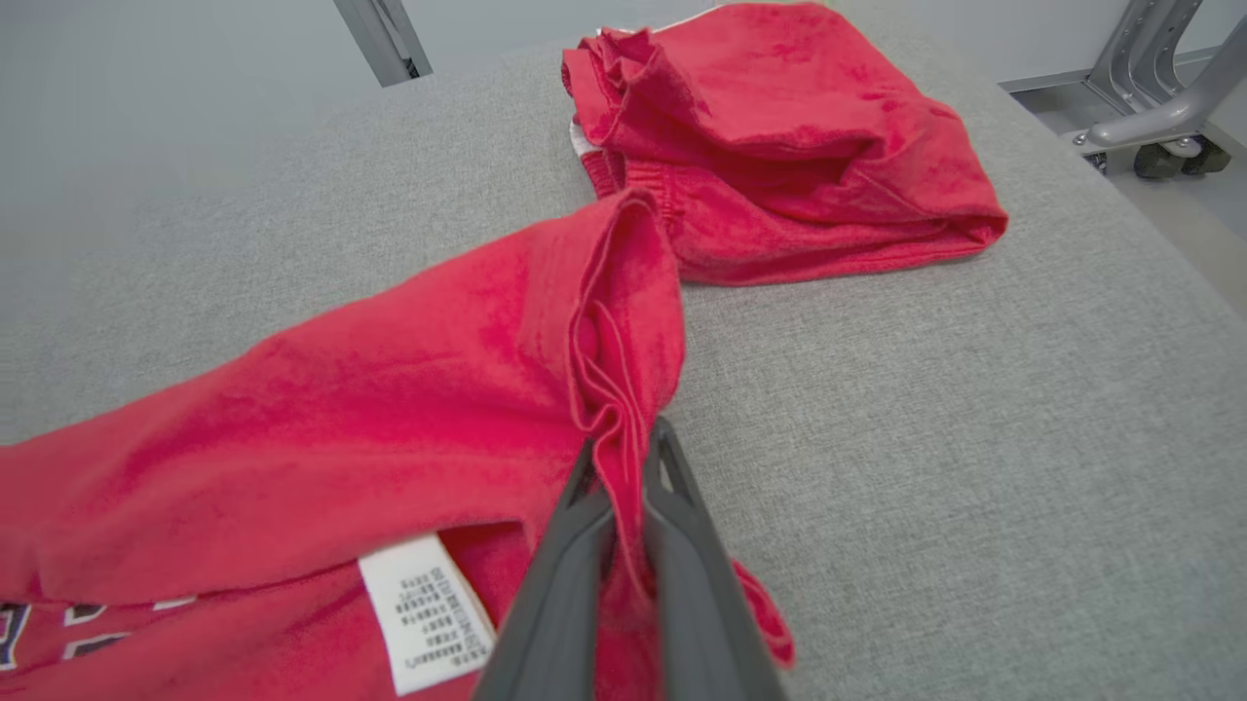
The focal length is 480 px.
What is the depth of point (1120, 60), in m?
0.677
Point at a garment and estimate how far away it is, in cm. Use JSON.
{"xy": [751, 115], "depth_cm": 16.5}
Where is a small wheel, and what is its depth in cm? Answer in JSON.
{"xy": [1157, 164], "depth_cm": 64.7}
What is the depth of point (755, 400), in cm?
16.3
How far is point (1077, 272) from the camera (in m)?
0.177
